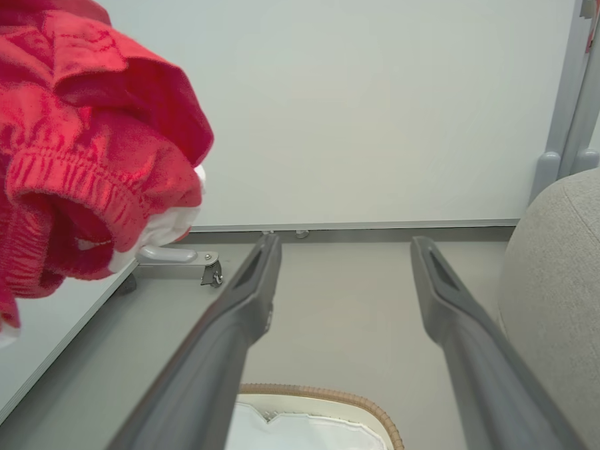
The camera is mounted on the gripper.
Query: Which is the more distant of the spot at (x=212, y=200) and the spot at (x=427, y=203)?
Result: the spot at (x=212, y=200)
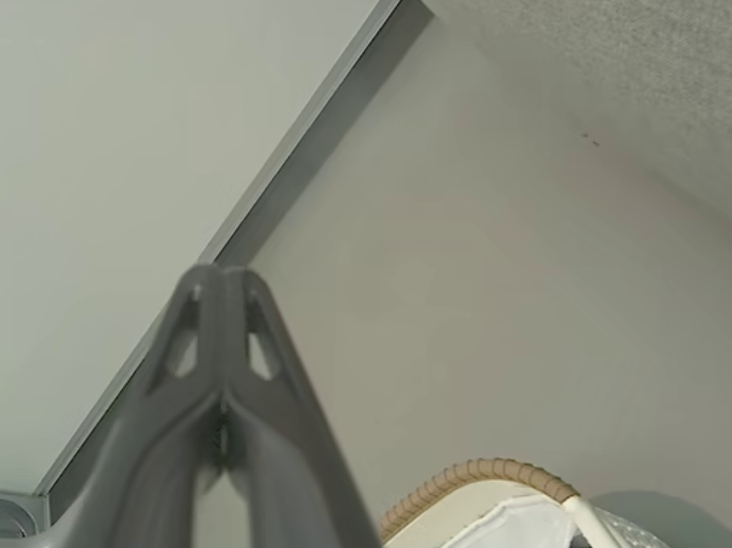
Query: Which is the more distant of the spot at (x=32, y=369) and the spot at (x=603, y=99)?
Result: the spot at (x=32, y=369)
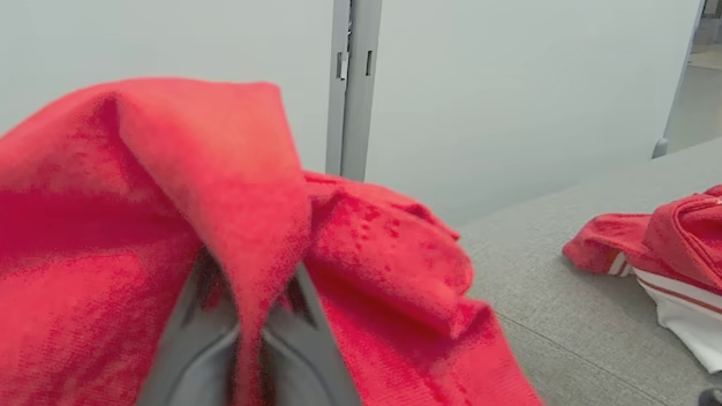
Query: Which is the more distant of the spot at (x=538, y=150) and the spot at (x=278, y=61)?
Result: the spot at (x=538, y=150)
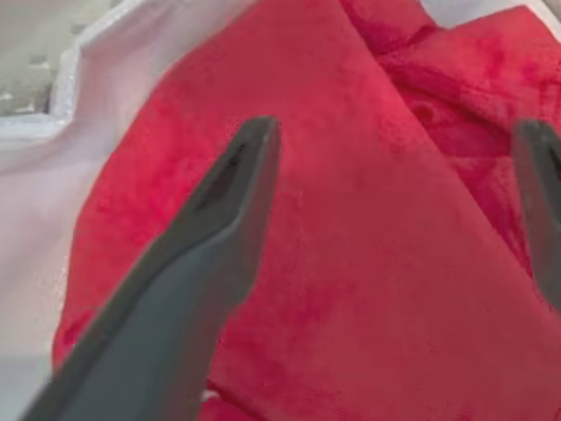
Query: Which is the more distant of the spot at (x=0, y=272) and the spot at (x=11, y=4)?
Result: the spot at (x=0, y=272)
